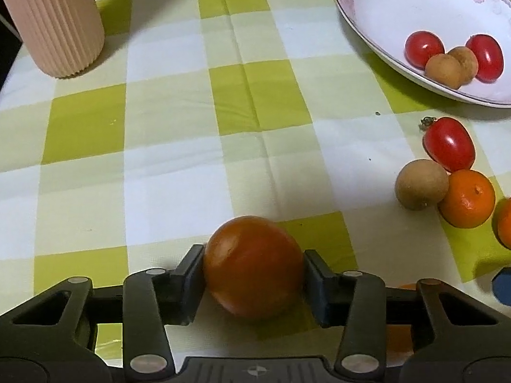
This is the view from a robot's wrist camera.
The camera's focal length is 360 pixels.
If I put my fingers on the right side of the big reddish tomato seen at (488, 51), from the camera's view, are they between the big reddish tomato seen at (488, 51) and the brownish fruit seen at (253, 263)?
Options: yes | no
no

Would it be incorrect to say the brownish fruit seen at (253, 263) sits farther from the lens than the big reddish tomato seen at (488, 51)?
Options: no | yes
yes

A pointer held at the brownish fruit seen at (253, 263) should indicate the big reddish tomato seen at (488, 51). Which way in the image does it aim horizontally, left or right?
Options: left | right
right

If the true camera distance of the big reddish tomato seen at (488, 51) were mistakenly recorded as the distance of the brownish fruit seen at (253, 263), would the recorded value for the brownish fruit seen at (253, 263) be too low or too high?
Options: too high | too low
too high

